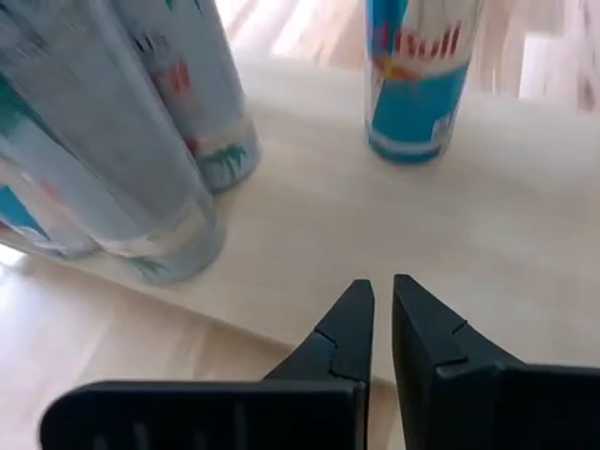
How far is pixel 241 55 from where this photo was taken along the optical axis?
31.3 centimetres

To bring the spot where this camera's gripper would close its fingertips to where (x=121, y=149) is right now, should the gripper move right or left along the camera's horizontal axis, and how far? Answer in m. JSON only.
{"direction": "left", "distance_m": 0.083}

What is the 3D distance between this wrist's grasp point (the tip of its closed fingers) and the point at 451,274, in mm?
104

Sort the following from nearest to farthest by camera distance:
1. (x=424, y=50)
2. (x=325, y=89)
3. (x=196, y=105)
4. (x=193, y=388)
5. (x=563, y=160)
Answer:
1. (x=193, y=388)
2. (x=424, y=50)
3. (x=196, y=105)
4. (x=563, y=160)
5. (x=325, y=89)

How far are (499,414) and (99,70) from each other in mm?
141

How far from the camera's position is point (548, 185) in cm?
21.5

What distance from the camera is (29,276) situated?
0.284m

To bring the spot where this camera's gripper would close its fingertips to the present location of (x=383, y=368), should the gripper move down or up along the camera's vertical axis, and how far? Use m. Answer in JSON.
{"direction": "down", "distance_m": 0.048}

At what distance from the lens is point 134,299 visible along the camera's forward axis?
264 millimetres

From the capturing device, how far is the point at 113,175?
6.11 inches

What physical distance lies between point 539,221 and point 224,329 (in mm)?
187

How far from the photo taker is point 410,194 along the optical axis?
0.225 m

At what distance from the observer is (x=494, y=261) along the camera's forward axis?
196 mm

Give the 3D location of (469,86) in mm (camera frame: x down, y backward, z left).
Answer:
(-116, -327, -142)

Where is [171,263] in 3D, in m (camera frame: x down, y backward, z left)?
(0.019, -0.204, 0.062)

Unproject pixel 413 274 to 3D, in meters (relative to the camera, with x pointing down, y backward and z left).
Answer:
(0.025, -0.199, -0.057)

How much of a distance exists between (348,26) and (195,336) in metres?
0.318

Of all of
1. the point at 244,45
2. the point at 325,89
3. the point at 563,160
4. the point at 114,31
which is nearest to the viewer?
the point at 114,31

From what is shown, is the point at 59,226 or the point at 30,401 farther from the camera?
the point at 30,401

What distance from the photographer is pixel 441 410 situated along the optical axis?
0.059 metres

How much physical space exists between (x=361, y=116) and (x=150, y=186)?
5.82 inches

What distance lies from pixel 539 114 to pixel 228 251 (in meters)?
0.209

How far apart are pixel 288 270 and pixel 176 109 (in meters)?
0.093

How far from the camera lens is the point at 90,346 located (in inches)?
9.87

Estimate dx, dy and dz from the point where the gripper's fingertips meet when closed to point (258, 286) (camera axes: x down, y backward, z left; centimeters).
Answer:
(1.1, -9.9, 4.0)

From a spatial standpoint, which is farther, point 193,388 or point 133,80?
point 133,80
